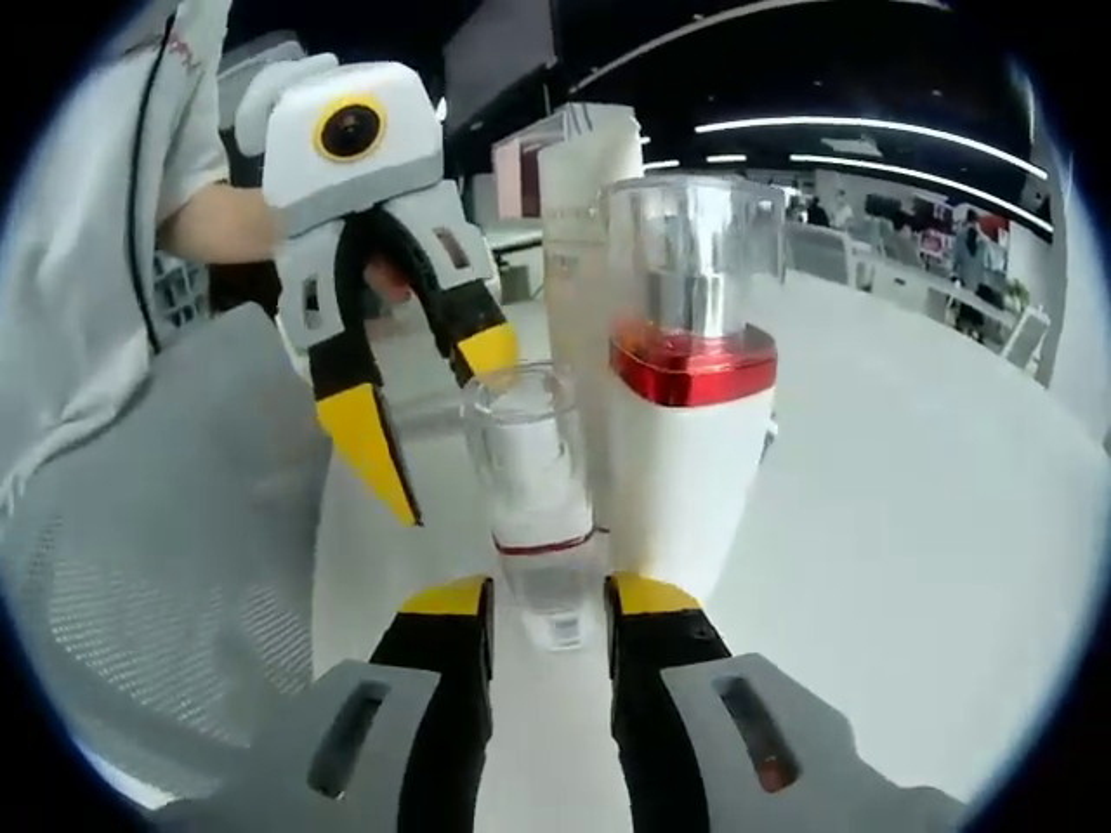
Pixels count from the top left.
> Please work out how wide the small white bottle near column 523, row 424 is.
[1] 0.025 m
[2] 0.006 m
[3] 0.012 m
[1]
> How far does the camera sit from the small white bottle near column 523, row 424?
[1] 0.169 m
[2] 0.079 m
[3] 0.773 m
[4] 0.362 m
[2]
